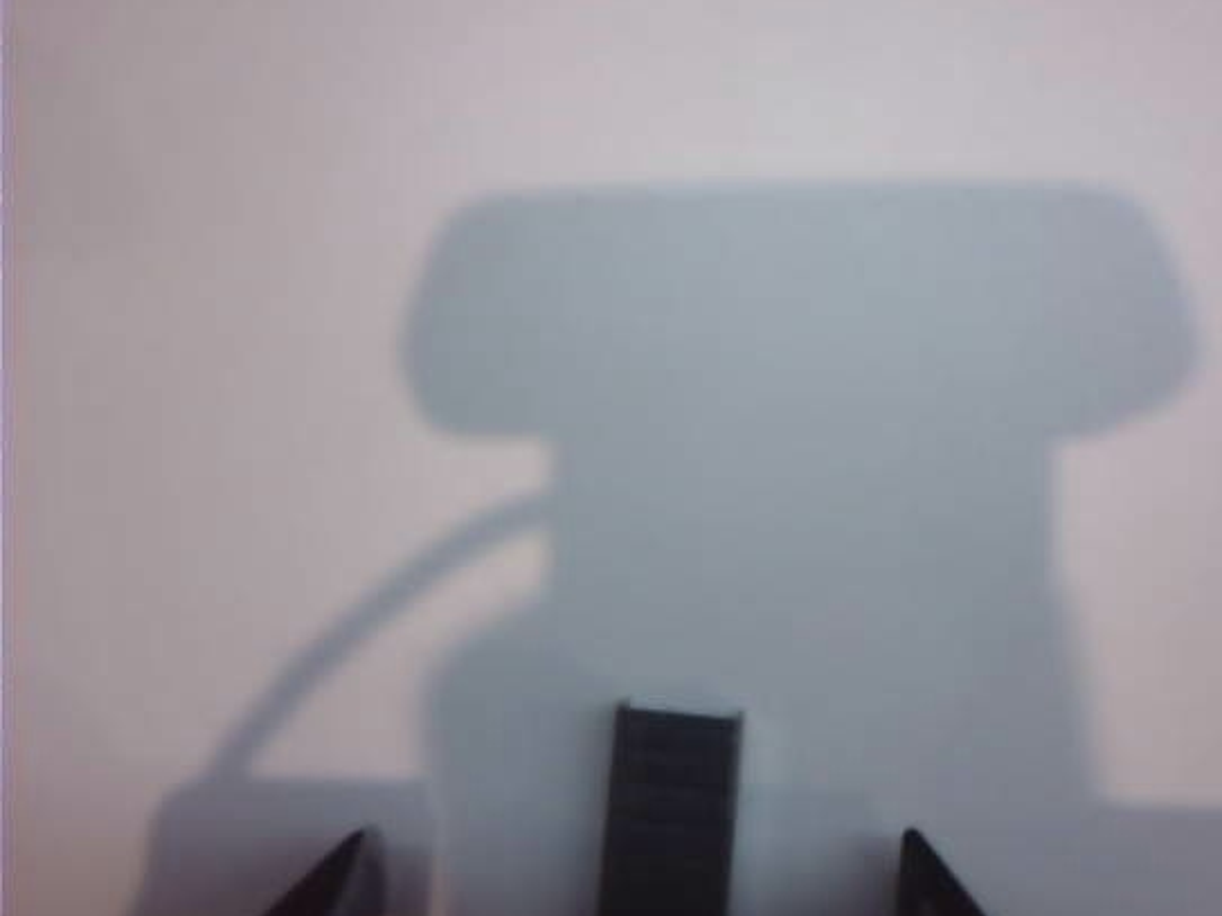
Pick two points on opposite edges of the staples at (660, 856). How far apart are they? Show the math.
Real span ≈ 1.2 cm
Endpoints: (602, 851), (730, 863)
Span in pixels = √((730 − 602)² + (863 − 851)²) = 129 px
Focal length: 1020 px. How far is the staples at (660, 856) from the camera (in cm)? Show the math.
Distance from the camera = focal length × real span ÷ span in pixels = 1020 × 1.2 ÷ 129 = 9.5 cm
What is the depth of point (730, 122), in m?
0.109
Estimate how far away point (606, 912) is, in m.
0.099
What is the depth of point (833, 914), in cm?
10.2
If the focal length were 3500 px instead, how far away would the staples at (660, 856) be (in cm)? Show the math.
Distance from the camera = focal length × real span ÷ span in pixels = 3500 × 1.2 ÷ 129 = 32.6 cm
